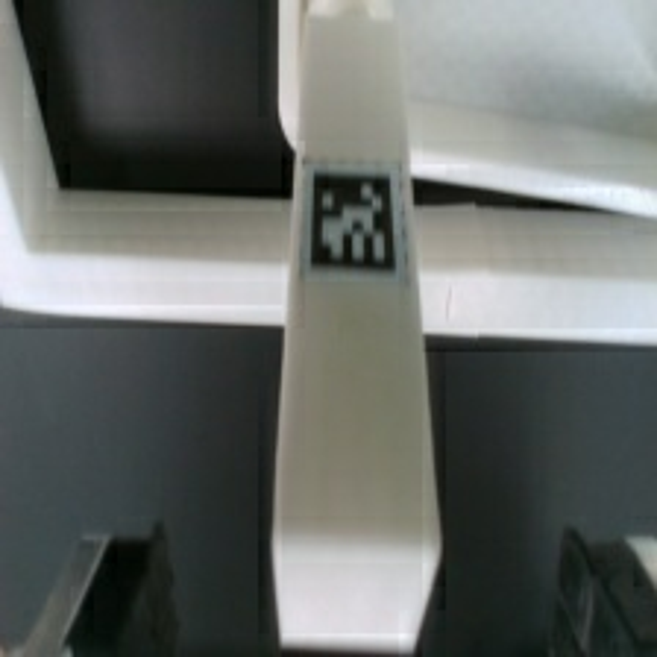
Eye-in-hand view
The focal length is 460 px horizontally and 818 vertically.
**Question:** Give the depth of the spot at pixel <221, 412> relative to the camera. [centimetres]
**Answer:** About 28.6 cm from the camera.

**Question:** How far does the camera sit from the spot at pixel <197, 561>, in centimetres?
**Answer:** Looks like 34.6 cm.

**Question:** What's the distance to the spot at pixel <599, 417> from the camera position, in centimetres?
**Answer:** Around 28.0 cm.

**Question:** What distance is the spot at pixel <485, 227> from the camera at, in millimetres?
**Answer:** 221 mm from the camera.

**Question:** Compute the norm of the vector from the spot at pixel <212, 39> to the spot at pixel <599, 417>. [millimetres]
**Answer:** approx 248 mm

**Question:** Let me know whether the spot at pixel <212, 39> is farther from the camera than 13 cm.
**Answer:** Yes

